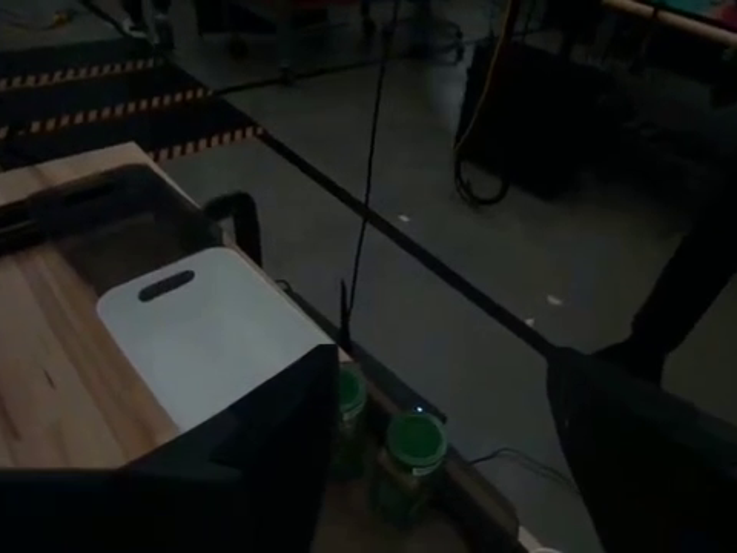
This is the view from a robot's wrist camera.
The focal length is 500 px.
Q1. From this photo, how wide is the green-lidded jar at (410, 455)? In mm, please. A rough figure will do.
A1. 46mm

